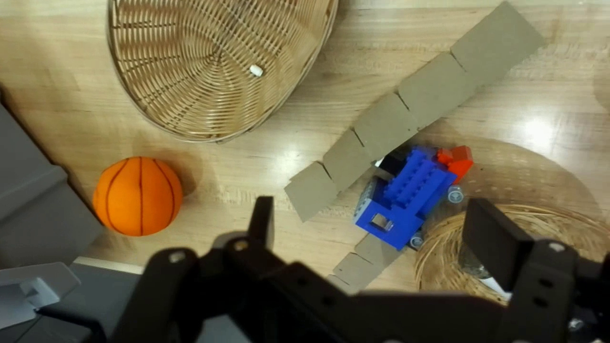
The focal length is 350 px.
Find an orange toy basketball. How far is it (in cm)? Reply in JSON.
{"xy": [138, 196], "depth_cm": 35.4}
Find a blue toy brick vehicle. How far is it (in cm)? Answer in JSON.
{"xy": [405, 200], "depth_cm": 31.0}
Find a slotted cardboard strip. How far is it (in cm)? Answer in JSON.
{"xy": [386, 124], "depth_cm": 30.8}
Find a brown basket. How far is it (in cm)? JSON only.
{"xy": [438, 233], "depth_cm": 28.4}
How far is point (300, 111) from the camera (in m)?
0.34
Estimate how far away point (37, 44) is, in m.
0.38
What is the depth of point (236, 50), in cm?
32.2
